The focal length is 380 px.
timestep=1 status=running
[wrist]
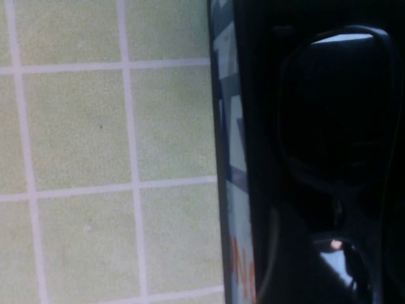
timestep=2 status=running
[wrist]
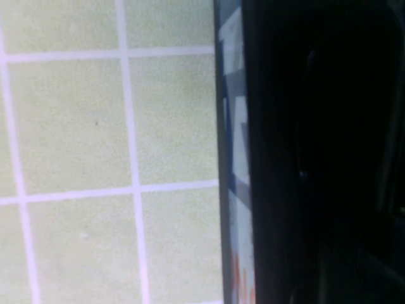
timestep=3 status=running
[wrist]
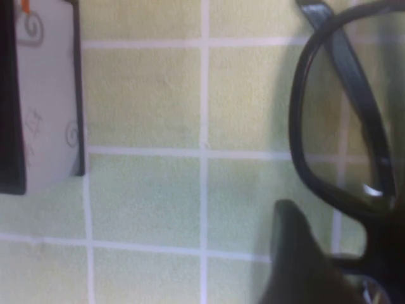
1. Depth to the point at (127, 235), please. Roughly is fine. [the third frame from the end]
16 centimeters.
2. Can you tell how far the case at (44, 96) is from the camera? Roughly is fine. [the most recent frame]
12 centimeters.
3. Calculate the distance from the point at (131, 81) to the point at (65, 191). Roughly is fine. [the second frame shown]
5 centimeters.
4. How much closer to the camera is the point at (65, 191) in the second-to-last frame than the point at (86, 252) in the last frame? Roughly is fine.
2 centimeters.
